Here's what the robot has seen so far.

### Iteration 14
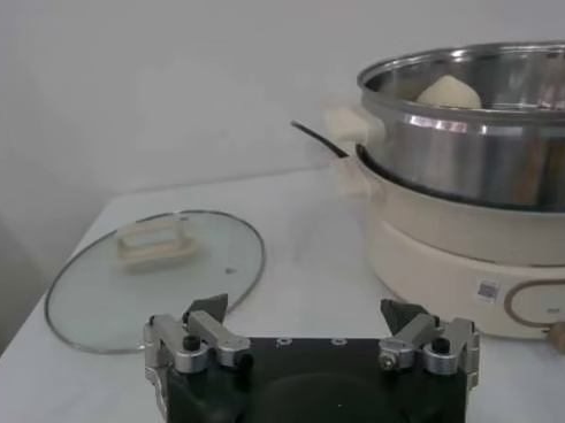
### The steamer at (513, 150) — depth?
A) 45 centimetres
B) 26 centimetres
B)

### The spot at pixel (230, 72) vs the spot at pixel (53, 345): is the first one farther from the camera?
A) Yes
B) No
A)

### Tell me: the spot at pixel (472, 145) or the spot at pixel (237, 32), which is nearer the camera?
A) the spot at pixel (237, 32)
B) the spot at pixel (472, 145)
B)

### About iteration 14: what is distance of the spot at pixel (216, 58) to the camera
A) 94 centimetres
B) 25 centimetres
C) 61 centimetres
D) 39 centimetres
C)

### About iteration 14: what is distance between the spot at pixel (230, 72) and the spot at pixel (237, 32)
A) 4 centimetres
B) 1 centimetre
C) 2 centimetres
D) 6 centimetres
D)


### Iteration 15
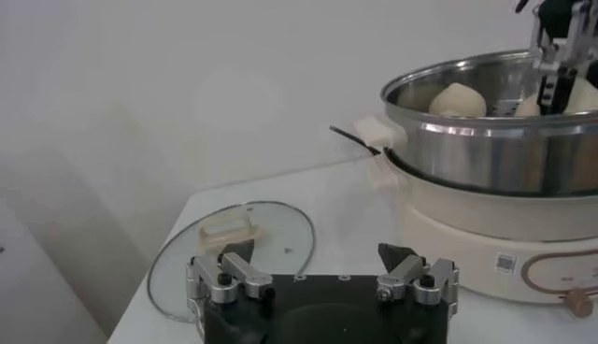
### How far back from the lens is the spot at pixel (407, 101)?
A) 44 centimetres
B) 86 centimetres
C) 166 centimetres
A)

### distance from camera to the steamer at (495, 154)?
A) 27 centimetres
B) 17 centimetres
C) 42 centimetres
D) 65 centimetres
A)

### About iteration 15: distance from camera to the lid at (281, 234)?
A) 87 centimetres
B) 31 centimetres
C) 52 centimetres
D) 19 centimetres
C)

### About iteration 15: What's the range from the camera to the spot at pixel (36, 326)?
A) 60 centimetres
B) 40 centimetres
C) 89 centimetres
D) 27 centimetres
A)


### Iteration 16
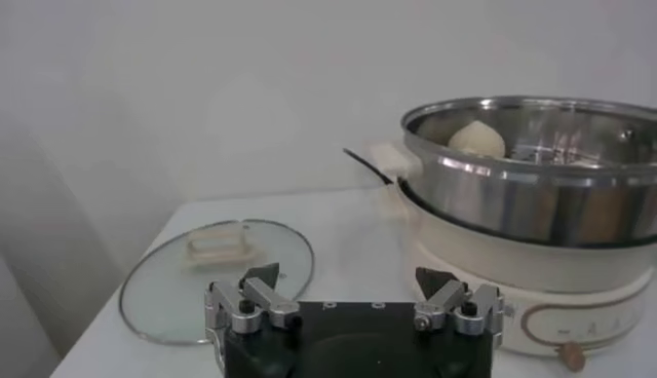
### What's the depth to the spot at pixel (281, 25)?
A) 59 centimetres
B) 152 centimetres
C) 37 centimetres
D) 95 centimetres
A)

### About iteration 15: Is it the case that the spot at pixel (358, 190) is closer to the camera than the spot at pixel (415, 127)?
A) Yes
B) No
B)


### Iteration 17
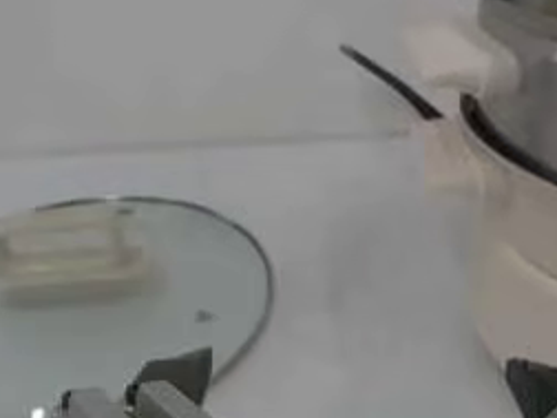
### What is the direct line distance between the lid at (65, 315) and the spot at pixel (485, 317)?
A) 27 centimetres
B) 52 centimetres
A)

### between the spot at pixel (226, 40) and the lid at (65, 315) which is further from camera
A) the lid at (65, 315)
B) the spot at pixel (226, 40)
B)


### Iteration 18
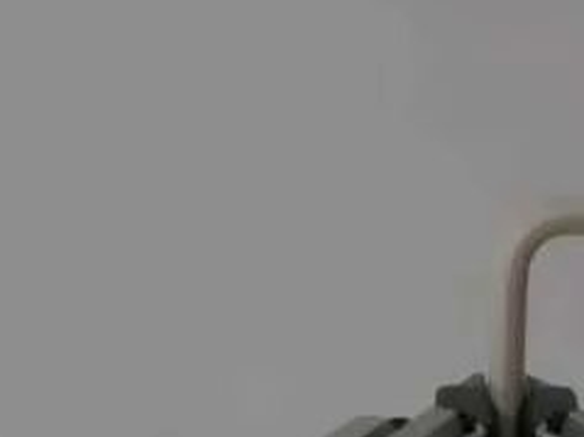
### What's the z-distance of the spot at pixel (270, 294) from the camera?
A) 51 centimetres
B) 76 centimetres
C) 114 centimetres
A)

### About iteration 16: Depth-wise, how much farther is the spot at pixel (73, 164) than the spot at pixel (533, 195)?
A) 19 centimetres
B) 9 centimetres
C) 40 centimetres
C)


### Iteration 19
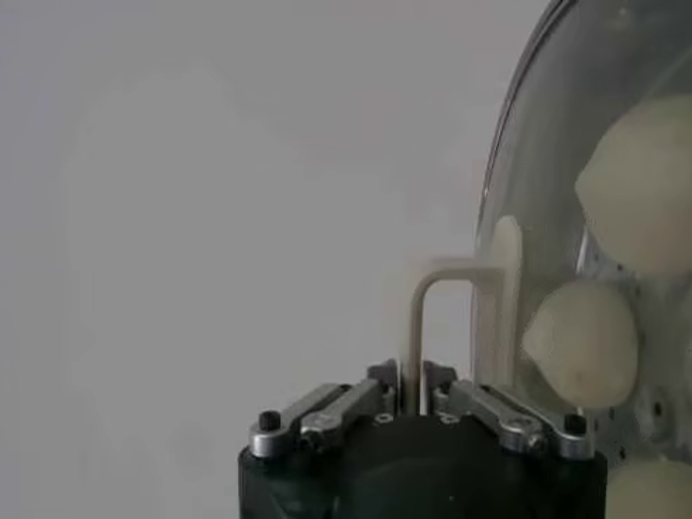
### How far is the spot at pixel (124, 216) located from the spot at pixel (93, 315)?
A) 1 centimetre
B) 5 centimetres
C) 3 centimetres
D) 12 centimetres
D)

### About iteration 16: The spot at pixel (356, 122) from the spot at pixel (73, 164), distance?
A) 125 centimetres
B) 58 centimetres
B)

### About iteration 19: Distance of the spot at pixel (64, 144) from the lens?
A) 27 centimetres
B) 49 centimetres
B)

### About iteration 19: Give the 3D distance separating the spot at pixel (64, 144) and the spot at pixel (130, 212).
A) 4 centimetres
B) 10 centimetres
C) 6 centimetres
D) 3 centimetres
B)

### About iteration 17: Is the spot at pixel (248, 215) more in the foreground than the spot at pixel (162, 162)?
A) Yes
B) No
A)

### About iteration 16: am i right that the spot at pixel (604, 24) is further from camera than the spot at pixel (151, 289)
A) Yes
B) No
A)

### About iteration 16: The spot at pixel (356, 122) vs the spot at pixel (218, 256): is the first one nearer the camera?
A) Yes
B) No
B)

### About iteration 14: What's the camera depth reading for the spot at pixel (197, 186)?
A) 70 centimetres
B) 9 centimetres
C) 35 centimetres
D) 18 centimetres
A)

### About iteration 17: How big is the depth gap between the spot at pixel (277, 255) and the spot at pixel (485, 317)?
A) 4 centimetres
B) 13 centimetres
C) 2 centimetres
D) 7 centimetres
B)

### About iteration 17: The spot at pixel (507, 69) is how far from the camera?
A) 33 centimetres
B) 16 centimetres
A)

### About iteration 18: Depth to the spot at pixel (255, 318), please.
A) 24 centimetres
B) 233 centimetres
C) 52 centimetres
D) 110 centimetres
C)

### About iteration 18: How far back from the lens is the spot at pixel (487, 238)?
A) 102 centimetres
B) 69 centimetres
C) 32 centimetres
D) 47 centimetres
D)

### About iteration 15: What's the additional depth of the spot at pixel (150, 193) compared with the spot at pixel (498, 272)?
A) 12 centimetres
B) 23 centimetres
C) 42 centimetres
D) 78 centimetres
C)

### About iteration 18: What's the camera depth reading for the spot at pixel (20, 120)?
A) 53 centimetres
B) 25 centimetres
A)

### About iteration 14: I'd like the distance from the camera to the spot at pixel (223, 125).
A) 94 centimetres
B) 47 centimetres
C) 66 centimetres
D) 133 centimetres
C)

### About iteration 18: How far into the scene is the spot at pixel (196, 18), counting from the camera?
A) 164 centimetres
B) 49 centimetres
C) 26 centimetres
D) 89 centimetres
B)

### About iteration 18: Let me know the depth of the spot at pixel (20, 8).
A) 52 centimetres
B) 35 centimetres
A)

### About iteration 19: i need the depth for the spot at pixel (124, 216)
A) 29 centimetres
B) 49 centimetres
B)

